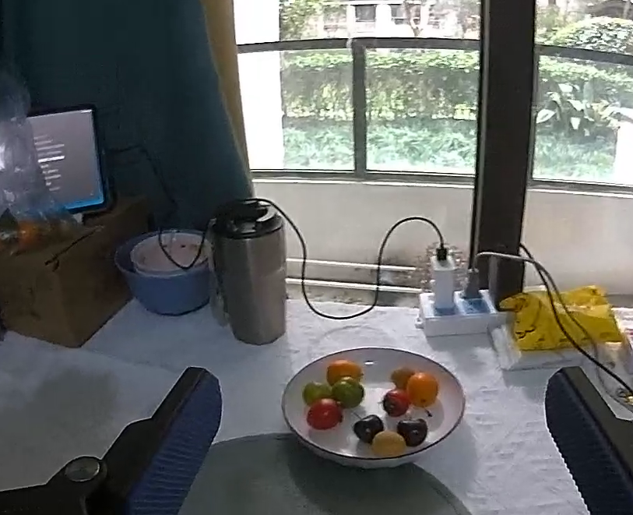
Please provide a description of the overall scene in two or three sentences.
A table with a pale covering stands in front of a window that looks out onto greenery, with a dark blue-green curtain hanging to the left. A plate of small, colourful fruits sits near the front, and behind it are a metallic tumbler with a dark lid, a blue basin, a power strip with cables and a yellow package. A cardboard box and a lit screen are visible on the left, while the two jaws of a gripper extend into the foreground.

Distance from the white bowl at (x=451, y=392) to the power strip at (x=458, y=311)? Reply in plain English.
It's about 16.1cm.

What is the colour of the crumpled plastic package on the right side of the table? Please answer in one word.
Yellow

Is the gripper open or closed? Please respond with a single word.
Open

